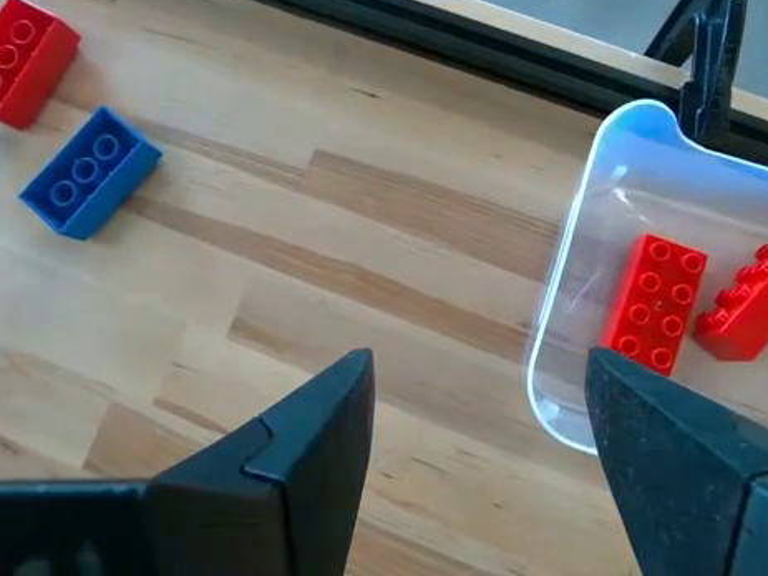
Q: In pixel coordinates where y counts downward from the top row, which of the blue block at 90,171 or the red block at 12,60 has the larger y value?
A: the blue block
Q: Pushing the red block at 12,60 leftward: does that bring it nearer the image centre?
A: no
